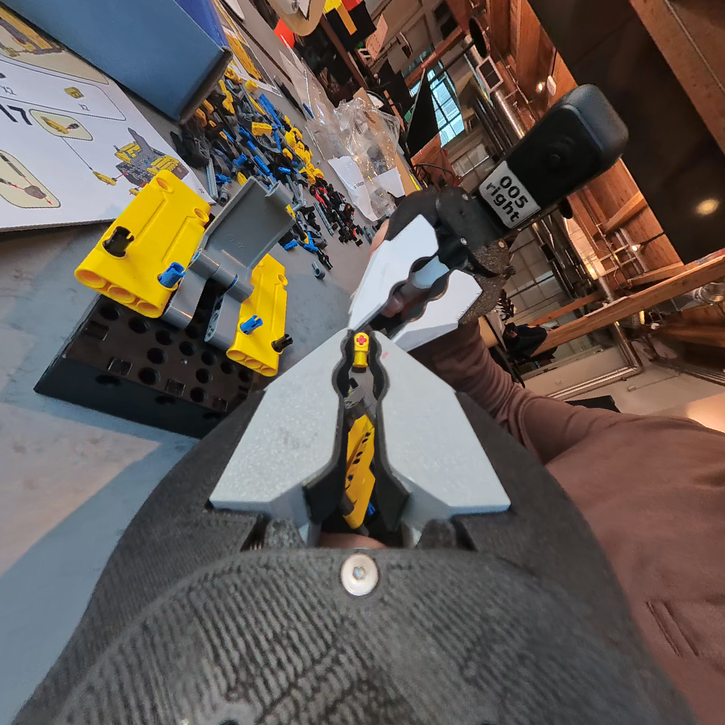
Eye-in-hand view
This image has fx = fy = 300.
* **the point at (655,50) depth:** 288.5 centimetres
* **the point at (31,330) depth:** 9.7 centimetres
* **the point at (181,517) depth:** 6.2 centimetres
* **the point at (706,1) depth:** 263.8 centimetres
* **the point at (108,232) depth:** 9.8 centimetres
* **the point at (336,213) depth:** 38.5 centimetres
